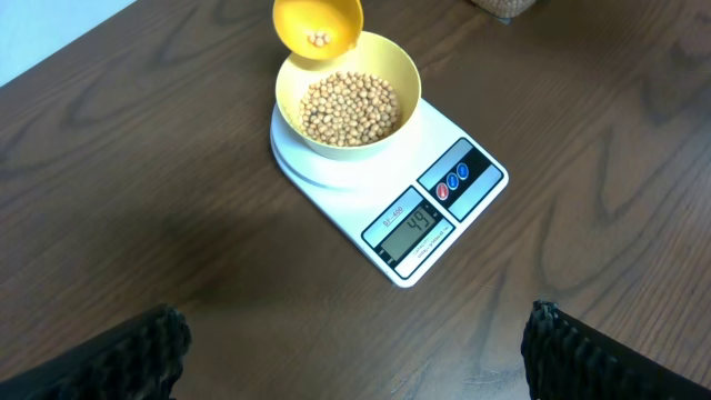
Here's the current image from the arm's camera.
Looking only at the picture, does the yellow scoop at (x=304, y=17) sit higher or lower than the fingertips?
Higher.
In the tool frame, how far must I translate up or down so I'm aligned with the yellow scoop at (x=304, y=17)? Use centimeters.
7.7 cm up.
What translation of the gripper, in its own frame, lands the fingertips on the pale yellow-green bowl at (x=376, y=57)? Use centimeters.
1.6 cm to the right; 4.5 cm up; 27.7 cm forward.
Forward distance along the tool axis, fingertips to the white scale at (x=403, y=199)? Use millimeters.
About 220 mm.
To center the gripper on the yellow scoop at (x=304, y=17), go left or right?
Left.
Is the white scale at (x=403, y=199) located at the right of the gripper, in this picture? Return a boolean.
True
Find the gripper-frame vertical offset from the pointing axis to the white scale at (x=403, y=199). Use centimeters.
6.9 cm down.
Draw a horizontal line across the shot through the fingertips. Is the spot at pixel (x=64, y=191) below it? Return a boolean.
False.
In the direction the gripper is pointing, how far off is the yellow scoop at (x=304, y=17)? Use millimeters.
About 232 mm.
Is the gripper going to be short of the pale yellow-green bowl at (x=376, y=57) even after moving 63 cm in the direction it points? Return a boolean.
False
